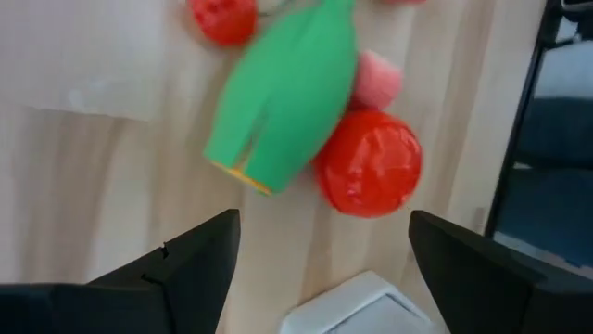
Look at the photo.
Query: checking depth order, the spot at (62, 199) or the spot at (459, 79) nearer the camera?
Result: the spot at (62, 199)
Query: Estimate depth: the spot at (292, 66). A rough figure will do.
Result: 106 millimetres
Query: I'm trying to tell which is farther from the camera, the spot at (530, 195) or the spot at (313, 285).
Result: the spot at (530, 195)
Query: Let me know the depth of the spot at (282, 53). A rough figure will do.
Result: 106 millimetres
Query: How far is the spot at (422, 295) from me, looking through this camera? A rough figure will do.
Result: 249 millimetres
